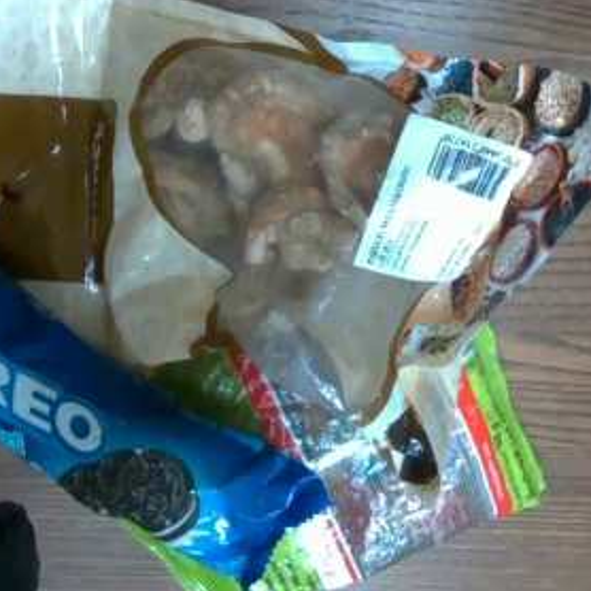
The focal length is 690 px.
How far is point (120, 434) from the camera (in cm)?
22.7
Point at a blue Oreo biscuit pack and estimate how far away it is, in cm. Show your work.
Position in the image: (166, 470)
Edges: (31, 462), (105, 357)
Apparent span = sqrt((105 - 31)^2 + (462 - 357)^2) = 128 px
True span: about 4.1 cm
Distance from the camera = focal length * true span / apparent span = 690 * 4.1 / 128 = 22.1 cm
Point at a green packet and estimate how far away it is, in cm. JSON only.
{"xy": [494, 485], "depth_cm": 30.3}
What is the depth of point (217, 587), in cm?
27.3
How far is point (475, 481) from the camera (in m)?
0.298
